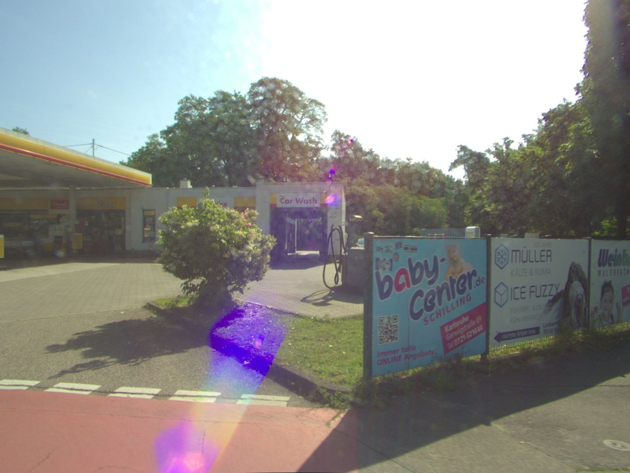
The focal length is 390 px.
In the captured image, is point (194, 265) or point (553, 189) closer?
point (194, 265)

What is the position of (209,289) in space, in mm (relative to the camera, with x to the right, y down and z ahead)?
(-2038, 982, 7321)

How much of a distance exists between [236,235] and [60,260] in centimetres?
1957

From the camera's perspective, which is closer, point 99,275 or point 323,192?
point 99,275

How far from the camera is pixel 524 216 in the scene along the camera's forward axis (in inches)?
907

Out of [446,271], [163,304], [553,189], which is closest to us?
[446,271]

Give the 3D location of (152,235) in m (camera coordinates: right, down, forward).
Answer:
(-11.22, -0.03, 26.00)

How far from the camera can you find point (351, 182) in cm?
7010

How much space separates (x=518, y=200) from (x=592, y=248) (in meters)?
23.4

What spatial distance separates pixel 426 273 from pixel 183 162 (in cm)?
5636

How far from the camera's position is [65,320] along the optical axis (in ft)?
25.1

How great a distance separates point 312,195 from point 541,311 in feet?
59.1

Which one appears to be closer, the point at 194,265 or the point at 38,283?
the point at 194,265

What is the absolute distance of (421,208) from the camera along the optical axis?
76.5 meters

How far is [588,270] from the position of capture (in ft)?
20.6

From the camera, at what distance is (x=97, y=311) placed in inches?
337

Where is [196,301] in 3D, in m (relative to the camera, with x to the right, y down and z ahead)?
(-2.62, 1.38, 8.33)

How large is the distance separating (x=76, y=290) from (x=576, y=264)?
41.6ft

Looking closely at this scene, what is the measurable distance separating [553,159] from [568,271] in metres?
14.7

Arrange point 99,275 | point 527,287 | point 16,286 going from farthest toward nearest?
point 99,275 > point 16,286 > point 527,287

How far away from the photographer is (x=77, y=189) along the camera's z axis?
83.9ft

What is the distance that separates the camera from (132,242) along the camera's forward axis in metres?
26.0

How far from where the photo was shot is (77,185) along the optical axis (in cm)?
2556
